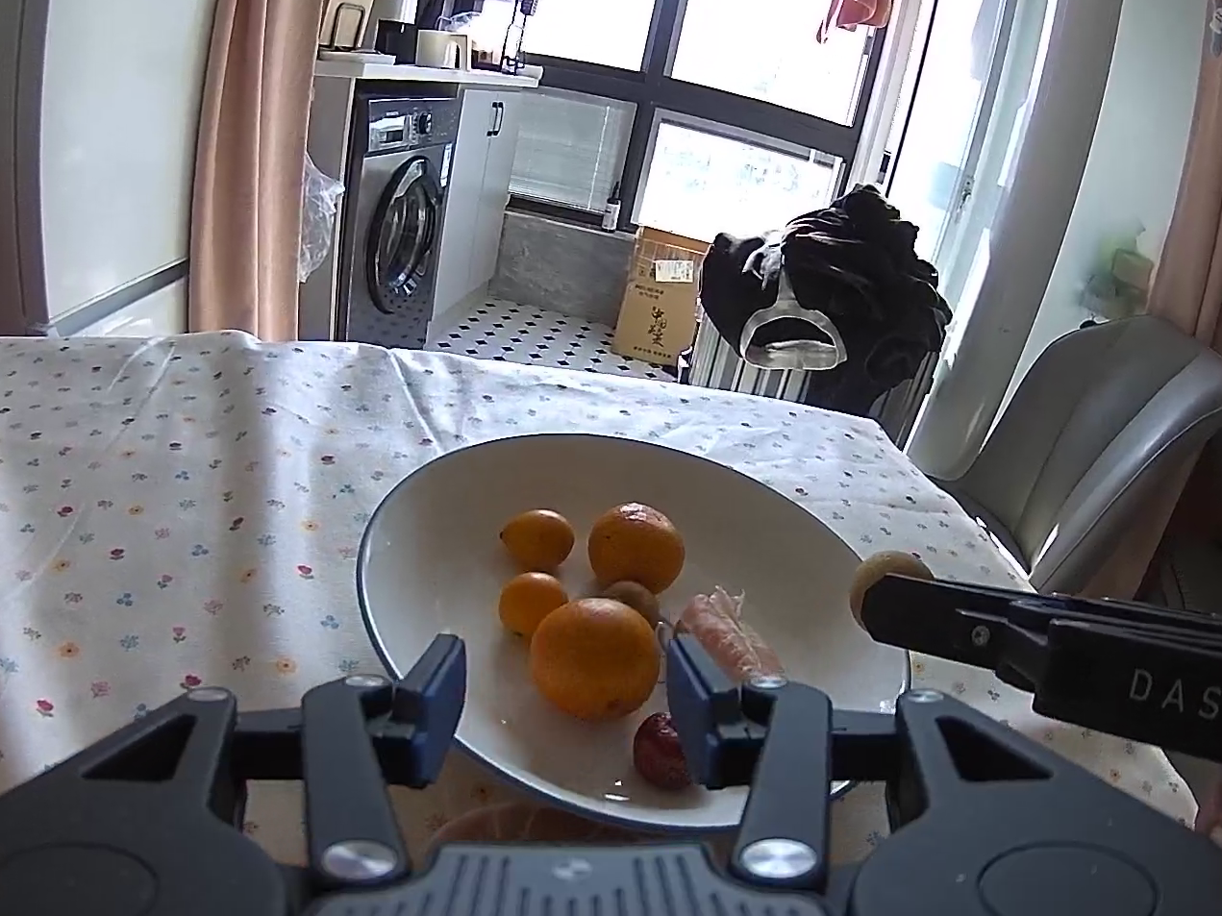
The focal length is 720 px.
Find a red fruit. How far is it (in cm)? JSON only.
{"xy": [660, 753], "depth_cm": 21.2}
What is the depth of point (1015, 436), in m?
1.084
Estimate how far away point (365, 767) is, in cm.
7.6
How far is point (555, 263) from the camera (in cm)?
275.7
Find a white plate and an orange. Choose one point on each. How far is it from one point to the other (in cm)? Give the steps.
White plate: pixel (435, 566), depth ≈ 27.2 cm
Orange: pixel (595, 648), depth ≈ 22.5 cm
Gap in the image plane ≈ 6.4 cm
Depth gap = 27.2 - 22.5 = 4.7 cm
Straight-line distance = √(gap in the image plane² + depth gap²) = √(6.4² + 4.7²) = 7.9 cm
